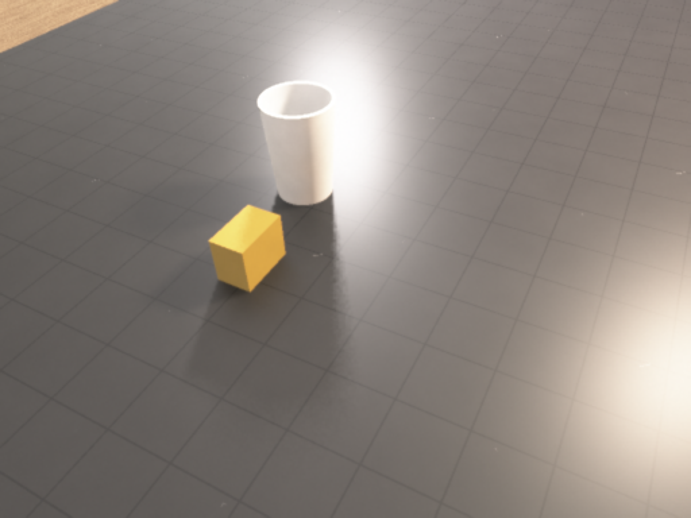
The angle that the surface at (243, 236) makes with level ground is 0 deg.
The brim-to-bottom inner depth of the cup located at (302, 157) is 8 cm.
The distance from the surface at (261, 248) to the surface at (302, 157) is 9 cm.
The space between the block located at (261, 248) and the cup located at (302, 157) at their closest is 5 cm.
